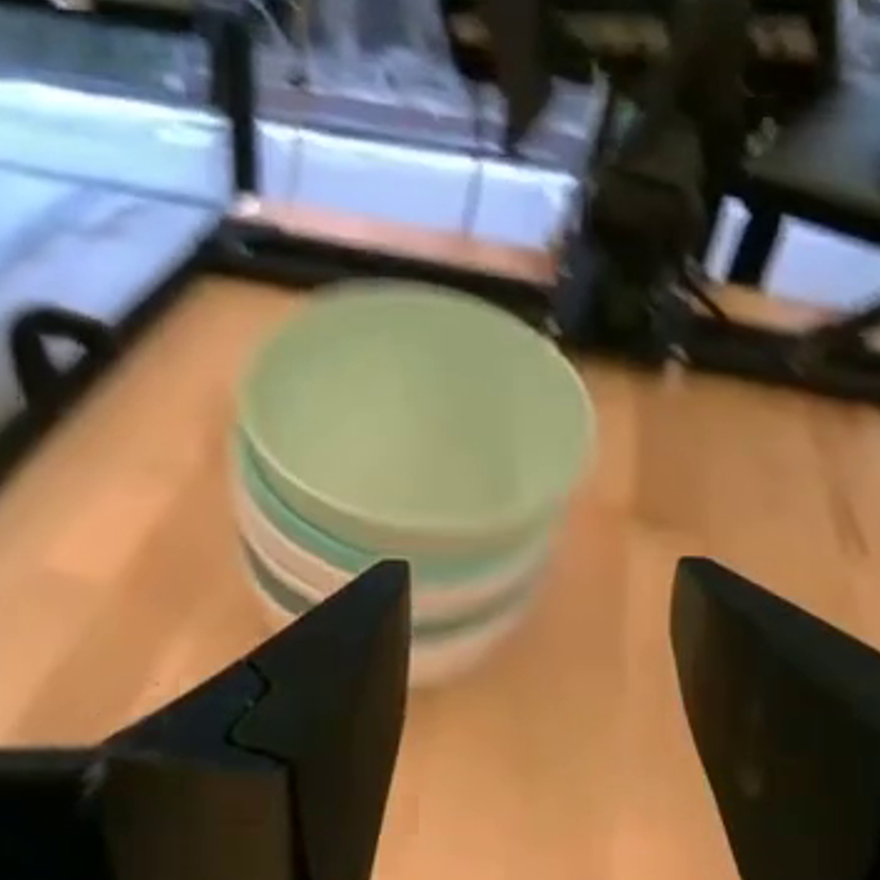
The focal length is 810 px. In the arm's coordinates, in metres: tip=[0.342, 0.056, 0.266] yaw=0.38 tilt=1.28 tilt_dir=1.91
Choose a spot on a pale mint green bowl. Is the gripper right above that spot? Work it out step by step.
Pale mint green bowl: at (412, 405)
Where the gripper would land: below the image
Offset right in the image ~ -0.019 m
Offset up in the image ~ 0.267 m
Image right, in the arm's axes = (cos(yaw), sin(yaw)) = (cos(0.38), sin(0.38)) = (0.929, 0.371)
Image up, in the arm's axes = (-sin(yaw), cos(yaw)) = (-0.371, 0.929)
Move = offset right * image right + offset up * image up = -0.019 * (0.929, 0.371) + 0.267 * (-0.371, 0.929) = (-0.117, 0.241) m
Goal = tip + move = (0.342, 0.056) + (-0.117, 0.241) = (0.225, 0.297) m
Length of the move = sqrt((-0.117)**2 + 0.241**2) = 0.268 m
Lined up (within 0.02 m)? 0.268 >= 0.02, so no
